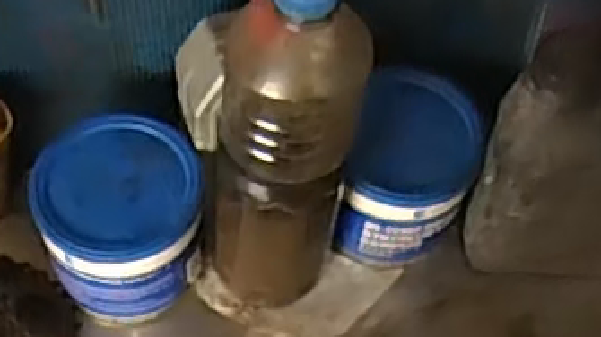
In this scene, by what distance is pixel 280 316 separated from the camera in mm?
651

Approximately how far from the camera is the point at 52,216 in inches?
23.32

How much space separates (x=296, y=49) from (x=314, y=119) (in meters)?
0.036

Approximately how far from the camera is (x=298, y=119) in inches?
19.22

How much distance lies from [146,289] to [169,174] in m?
0.072

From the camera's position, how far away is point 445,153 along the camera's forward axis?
63.0cm

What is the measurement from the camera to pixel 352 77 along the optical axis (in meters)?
0.510

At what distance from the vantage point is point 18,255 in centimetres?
67.1

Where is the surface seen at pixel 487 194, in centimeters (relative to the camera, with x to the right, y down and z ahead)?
(11.5, 1.6, 62.5)

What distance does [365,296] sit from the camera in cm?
67.1

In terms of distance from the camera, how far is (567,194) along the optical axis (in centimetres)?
60.0

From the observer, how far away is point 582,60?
554 mm

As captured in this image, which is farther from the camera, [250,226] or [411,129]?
[411,129]

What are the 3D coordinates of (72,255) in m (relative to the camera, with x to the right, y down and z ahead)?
(-0.135, 0.051, 0.587)

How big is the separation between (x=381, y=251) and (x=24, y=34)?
26.9cm

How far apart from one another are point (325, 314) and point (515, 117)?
18.3 cm

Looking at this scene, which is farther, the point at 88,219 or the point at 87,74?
the point at 87,74

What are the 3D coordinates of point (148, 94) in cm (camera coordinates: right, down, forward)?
(-10.4, -5.1, 68.0)

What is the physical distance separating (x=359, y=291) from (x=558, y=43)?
21.8 centimetres

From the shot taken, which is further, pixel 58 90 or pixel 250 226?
pixel 58 90
